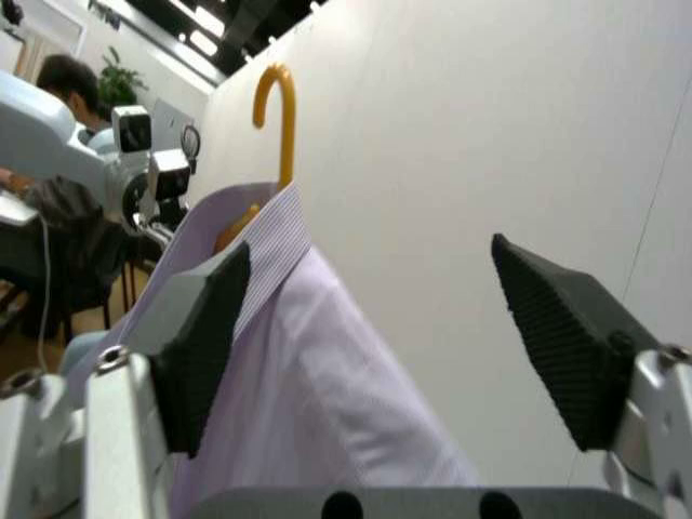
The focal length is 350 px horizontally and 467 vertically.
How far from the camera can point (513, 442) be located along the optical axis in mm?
654

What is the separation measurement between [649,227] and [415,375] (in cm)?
51.5

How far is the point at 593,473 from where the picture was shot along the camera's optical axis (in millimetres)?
552

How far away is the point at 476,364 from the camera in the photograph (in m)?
0.76

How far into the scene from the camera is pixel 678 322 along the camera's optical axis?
53.9cm

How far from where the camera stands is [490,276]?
2.653 ft

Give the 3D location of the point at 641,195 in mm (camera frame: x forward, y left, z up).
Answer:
(612, -528, 89)

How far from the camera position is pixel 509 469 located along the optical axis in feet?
2.11

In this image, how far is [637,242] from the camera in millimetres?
610

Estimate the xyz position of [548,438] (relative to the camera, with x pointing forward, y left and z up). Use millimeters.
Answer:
(613, -363, -233)

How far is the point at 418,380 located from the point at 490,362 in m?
0.18

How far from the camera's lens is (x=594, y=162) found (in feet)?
2.26

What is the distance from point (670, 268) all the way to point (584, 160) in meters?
0.22

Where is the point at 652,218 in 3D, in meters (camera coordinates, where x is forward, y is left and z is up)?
(0.595, -0.531, 0.056)

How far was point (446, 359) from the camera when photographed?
32.47 inches
